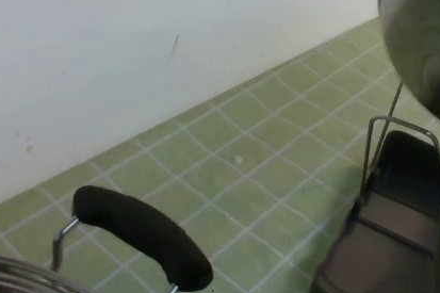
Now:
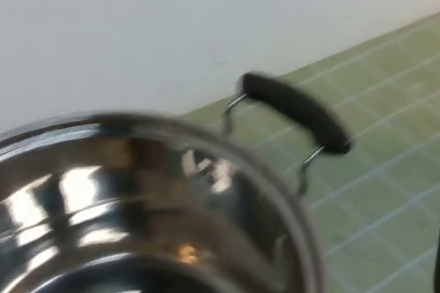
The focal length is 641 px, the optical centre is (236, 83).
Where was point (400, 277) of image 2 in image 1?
out of view
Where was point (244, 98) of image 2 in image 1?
[78, 224]
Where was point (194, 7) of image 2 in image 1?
[0, 90]
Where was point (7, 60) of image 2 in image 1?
out of view
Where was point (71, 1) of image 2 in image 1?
out of view
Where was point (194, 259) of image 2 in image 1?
out of view
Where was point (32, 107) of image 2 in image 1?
out of view
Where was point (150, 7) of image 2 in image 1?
out of view
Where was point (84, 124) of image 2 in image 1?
out of view
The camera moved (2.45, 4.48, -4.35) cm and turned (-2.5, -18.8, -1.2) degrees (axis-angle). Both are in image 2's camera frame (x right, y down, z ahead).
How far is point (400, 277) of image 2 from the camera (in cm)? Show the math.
Same point in image 1: out of view, so can't triangulate
Depth ≈ 44.4 cm
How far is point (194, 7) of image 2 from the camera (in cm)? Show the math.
Same point in image 1: (0, 90)
Lens distortion: small
Without the rotation = (0, 90) rotated by (2.5, 18.8, 1.2) degrees = (220, 60)
Shift in y = 60 − 7 = 53 px
Pixels from centre = 60 − 83 = -23 px
Depth = (focal length × move down − pixels from centre × move ahead) / shift = (641 × 4.48 − (-23) × (-4.35)) / 53 = (2871.68 − 100.05) / 53 = 2771.63 / 53 = 52.3 cm
